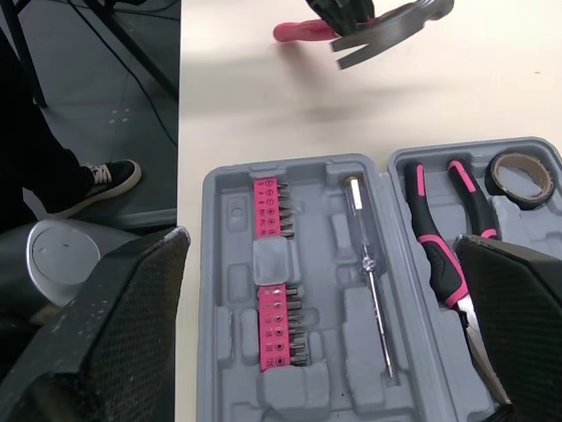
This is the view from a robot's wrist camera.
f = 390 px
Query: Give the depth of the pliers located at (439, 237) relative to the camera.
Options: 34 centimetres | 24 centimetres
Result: 24 centimetres
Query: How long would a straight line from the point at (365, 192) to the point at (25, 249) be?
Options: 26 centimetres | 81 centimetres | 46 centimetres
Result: 26 centimetres
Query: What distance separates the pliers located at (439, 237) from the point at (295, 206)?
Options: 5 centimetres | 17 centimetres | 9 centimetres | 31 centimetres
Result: 9 centimetres
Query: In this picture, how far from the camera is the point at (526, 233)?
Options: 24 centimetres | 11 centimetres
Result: 24 centimetres
